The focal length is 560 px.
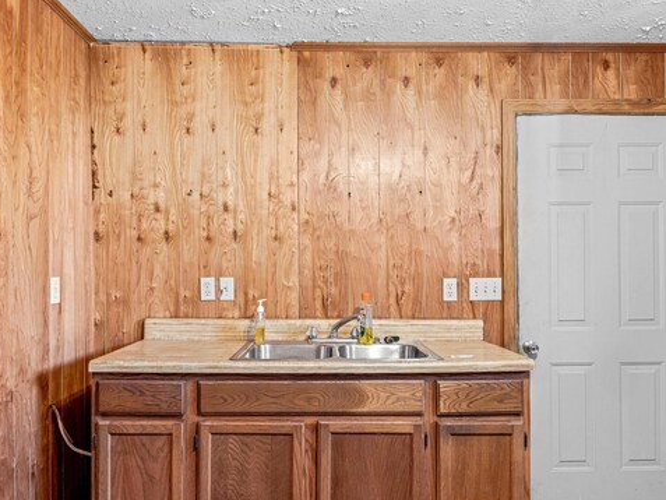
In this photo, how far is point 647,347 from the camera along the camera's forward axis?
2.74 meters

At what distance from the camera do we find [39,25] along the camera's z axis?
2.30 m

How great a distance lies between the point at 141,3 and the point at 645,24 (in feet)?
7.35

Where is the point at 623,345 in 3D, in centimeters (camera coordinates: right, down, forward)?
(144, 48, 274)

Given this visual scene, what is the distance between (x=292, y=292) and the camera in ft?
9.13

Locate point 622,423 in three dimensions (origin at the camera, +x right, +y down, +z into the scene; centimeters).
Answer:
(143, 86, 271)

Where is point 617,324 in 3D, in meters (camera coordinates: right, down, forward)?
(1.42, 0.37, 2.75)

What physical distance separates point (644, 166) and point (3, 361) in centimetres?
294

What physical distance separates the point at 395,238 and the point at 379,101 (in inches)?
27.0

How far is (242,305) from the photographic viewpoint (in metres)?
2.78

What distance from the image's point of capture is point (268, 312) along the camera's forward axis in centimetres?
277

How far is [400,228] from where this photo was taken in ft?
9.17

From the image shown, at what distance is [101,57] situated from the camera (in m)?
2.80

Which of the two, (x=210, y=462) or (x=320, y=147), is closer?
(x=210, y=462)

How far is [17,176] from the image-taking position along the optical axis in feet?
7.02

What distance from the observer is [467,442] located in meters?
2.09

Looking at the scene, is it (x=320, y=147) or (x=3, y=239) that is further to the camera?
(x=320, y=147)

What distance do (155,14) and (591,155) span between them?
2155mm

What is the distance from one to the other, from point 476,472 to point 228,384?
0.99 m

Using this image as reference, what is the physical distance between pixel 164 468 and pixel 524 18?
2.40 metres

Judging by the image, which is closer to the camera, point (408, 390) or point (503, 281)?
point (408, 390)
